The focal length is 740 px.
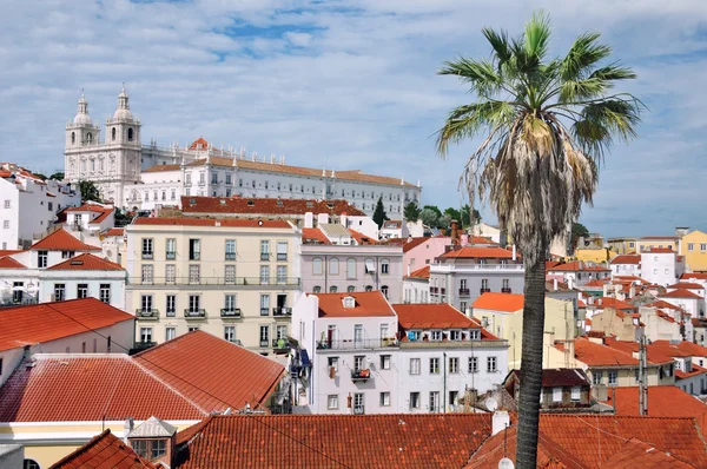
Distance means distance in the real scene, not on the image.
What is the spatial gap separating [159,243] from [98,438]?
3752 cm

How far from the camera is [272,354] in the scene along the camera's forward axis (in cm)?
5269

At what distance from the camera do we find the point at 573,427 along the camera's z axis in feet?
63.3

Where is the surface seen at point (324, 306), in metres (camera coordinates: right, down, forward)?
(-1.61, 4.03, 41.31)

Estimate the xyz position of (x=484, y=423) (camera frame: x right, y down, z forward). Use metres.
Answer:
(3.41, 4.91, 19.30)

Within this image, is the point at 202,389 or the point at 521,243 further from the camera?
the point at 202,389

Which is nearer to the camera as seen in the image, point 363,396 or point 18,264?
point 363,396

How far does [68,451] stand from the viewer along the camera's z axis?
65.0 ft

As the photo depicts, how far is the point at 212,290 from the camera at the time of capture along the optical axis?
52875 millimetres

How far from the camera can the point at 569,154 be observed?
11.8 m

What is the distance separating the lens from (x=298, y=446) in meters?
18.0

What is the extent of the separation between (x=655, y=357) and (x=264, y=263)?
2702 centimetres

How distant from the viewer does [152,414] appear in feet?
68.3

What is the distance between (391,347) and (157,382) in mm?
19449

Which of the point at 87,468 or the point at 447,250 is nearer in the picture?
the point at 87,468

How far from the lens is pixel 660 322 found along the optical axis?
2418 inches

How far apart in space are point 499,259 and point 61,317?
121 feet

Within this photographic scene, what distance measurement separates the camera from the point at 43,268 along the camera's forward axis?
53.5 metres

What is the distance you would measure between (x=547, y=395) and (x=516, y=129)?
1926 centimetres

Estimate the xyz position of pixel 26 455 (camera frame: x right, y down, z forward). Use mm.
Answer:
(-8649, 5844, 19641)

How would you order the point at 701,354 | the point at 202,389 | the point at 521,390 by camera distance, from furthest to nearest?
the point at 701,354, the point at 202,389, the point at 521,390

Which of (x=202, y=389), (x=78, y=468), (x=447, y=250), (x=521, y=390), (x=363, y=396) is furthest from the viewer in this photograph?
(x=447, y=250)

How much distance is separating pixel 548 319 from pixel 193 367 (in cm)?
2941
